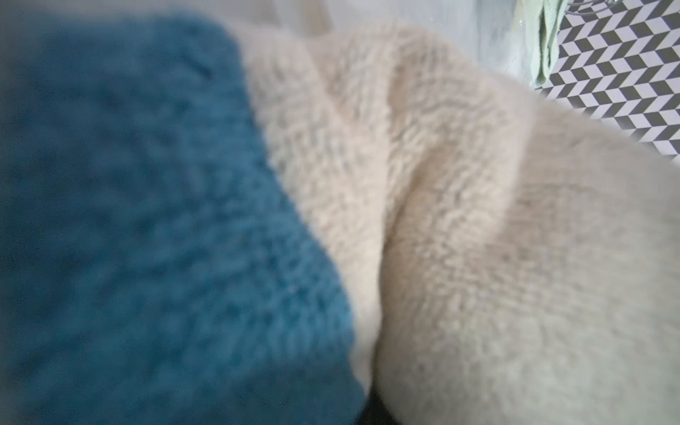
range to pixel <612, 35>:
48.6cm
pixel <556, 75> depth:
55.0cm
relative depth pixel <624, 54> wrt pixel <568, 236>:
42.9cm
deeper object, pixel <427, 175> vs pixel <623, 75>:
pixel <623, 75>
measured depth of pixel <393, 389>:
6.6cm
3D distance between pixel <612, 35> and pixel <623, 75>:
8.0cm
Euclidean distance pixel <624, 54> to pixel <568, 236>:
73.8cm
